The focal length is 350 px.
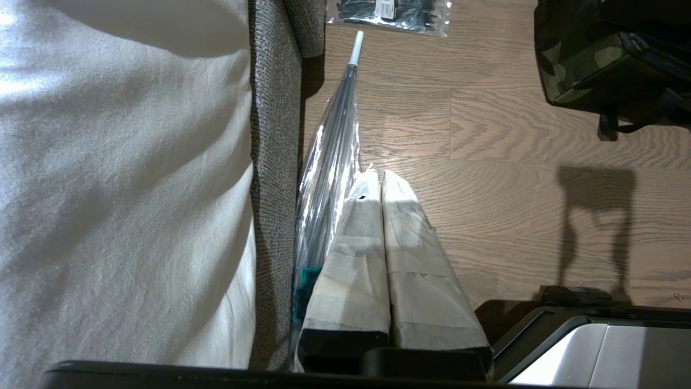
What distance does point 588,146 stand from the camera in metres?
0.62

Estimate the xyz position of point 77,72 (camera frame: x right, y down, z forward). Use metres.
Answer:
(-0.095, -0.046, 0.124)

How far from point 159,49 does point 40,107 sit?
7.4 cm

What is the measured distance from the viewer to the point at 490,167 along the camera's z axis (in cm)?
62.9

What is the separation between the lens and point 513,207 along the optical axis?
24.48 inches

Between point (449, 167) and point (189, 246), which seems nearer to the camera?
point (189, 246)

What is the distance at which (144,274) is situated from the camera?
16.4 centimetres

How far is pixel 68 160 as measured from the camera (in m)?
0.12

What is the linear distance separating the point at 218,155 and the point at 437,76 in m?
0.53

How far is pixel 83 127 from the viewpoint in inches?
5.04

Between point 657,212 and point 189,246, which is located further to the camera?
point 657,212

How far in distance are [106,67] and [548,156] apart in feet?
2.20

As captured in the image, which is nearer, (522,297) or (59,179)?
(59,179)

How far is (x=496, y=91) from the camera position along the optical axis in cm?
64.0

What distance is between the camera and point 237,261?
0.877 feet

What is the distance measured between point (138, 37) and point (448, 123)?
1.846ft

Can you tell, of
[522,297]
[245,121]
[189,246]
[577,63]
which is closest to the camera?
[189,246]

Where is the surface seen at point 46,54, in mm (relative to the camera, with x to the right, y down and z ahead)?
(-97, -48, 114)

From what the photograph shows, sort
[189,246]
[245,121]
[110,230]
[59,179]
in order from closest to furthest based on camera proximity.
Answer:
[59,179]
[110,230]
[189,246]
[245,121]

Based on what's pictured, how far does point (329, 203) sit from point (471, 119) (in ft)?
0.99

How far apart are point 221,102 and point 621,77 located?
57.2 cm

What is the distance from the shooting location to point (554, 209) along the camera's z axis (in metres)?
0.62

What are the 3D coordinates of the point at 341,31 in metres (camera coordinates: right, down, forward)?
(-0.007, -0.321, 0.663)
